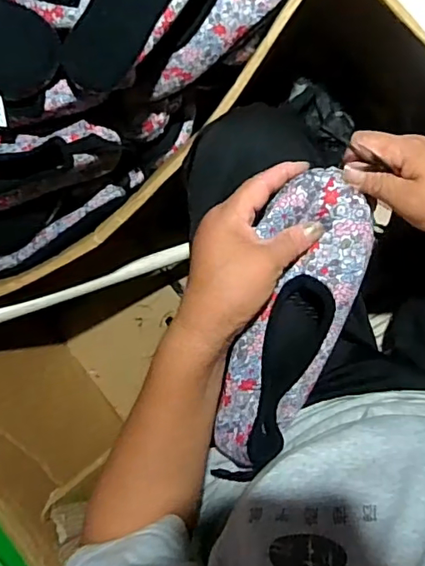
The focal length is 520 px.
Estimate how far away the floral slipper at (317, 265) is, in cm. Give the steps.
Edge pixels: (335, 166), (242, 477)
Physical size across the view ~ 26.5 cm
Size in pixels = sqrt((335 - 242)**2 + (477 - 166)**2) = 325 px
Distance from the camera = focal length * physical size / size in pixels = 520 * 26.5 / 325 = 42.4 cm
